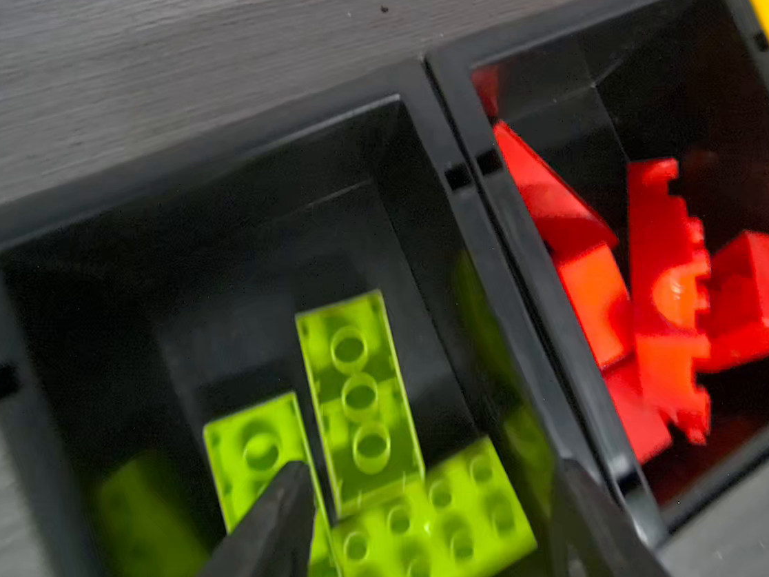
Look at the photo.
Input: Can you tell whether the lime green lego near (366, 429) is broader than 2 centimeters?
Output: Yes.
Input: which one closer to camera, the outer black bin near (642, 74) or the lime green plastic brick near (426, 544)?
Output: I'd say the lime green plastic brick.
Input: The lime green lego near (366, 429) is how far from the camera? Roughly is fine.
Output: It's roughly 16 centimeters from the lens.
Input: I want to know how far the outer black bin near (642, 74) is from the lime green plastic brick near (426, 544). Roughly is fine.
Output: Somewhere around 19 centimeters.
